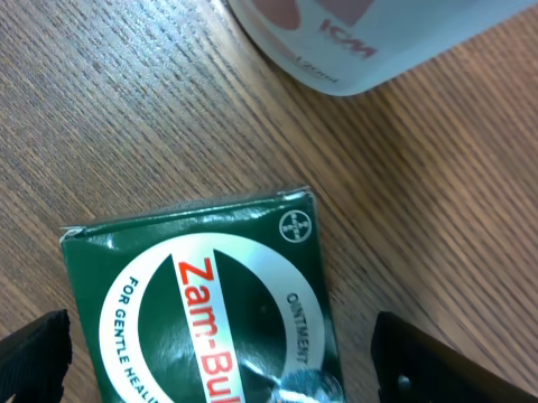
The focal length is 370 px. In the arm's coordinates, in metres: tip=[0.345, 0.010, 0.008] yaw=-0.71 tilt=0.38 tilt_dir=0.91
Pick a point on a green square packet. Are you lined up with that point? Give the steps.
Green square packet: pixel (196, 275)
Spot straight below the gripper: (220, 330)
Error right in the picture ≈ -0.006 m
Error up in the picture ≈ 0.015 m
Picture right, in the arm's axes = (cos(yaw), sin(yaw)) = (cos(-0.71), sin(-0.71)) = (0.758, -0.652)
Picture up, in the arm's axes = (-sin(yaw), cos(yaw)) = (0.652, 0.758)
Move = error right × picture right + error up × picture up = -0.006 × (0.758, -0.652) + 0.015 × (0.652, 0.758) = (0.005, 0.015) m
Target = tip + move = (0.345, 0.010) + (0.005, 0.015) = (0.350, 0.025) m
Length of the move = √(0.005² + 0.015²) = 0.016 m
Lined up (within 0.02 m)? 0.016 < 0.02, so yes
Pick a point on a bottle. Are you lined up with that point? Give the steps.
Bottle: pixel (343, 44)
Spot straight below the gripper: (220, 330)
Error right in the picture ≈ 0.023 m
Error up in the picture ≈ 0.064 m
Picture right, in the arm's axes = (cos(yaw), sin(yaw)) = (cos(-0.71), sin(-0.71)) = (0.758, -0.652)
Picture up, in the arm's axes = (-sin(yaw), cos(yaw)) = (0.652, 0.758)
Move = error right × picture right + error up × picture up = 0.023 × (0.758, -0.652) + 0.064 × (0.652, 0.758) = (0.059, 0.034) m
Target = tip + move = (0.345, 0.010) + (0.059, 0.034) = (0.404, 0.044) m
Length of the move = √(0.059² + 0.034²) = 0.068 m
Lined up (within 0.02 m)? 0.068 ≥ 0.02, so no
